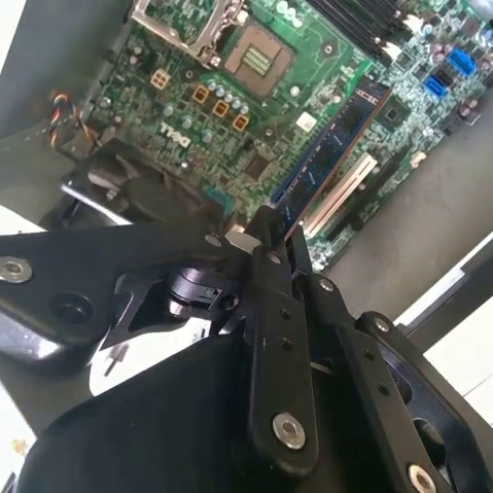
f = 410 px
the processor chip at <258, 59> - width = 4.0 centimetres
camera depth of the board = 30.8 centimetres
Distance (the board at <309, 67>, the processor chip at <258, 59>) = 3.9 centimetres
